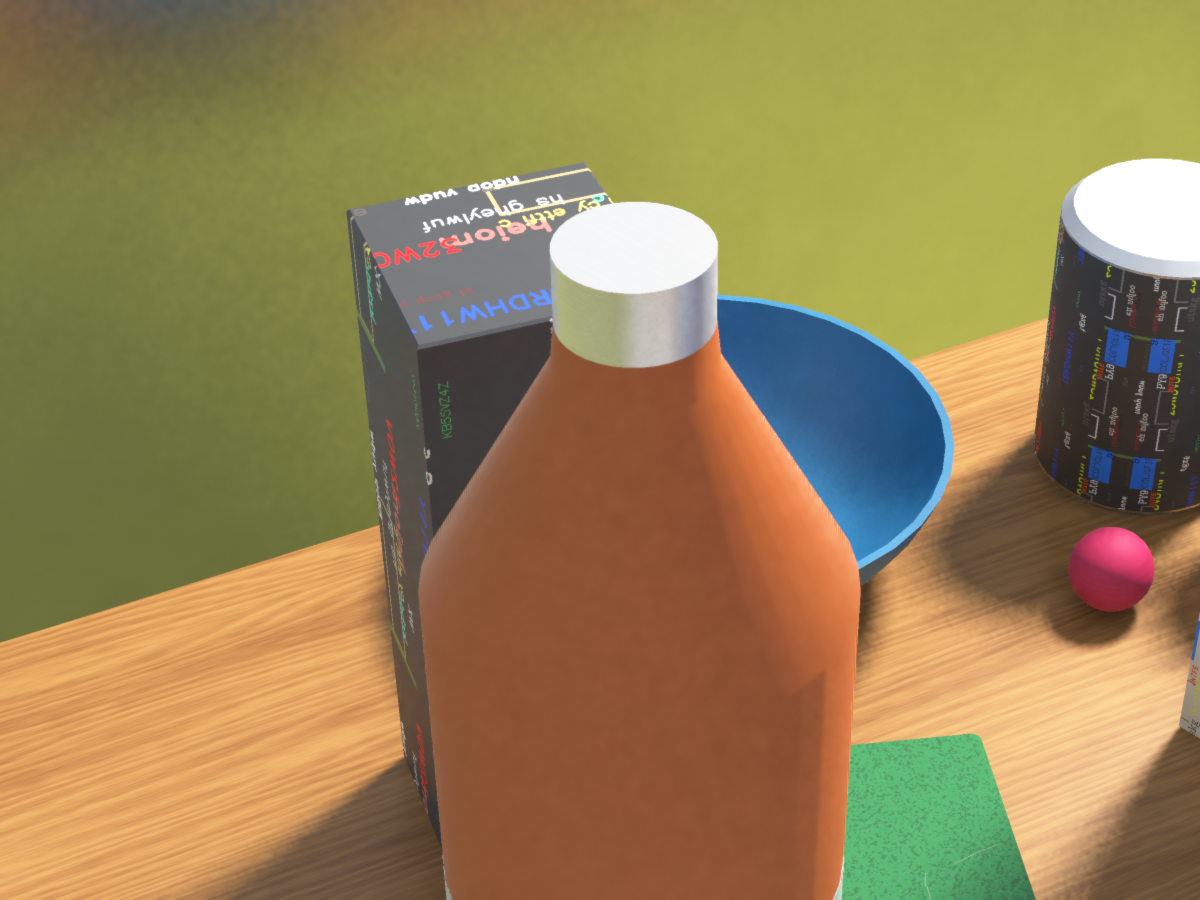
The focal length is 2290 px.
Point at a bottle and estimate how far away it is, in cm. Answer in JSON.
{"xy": [640, 610], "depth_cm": 41.8}
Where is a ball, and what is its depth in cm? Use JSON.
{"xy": [1111, 569], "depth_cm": 77.2}
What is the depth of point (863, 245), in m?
1.16
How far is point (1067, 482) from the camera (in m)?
0.83
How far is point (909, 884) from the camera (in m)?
0.65
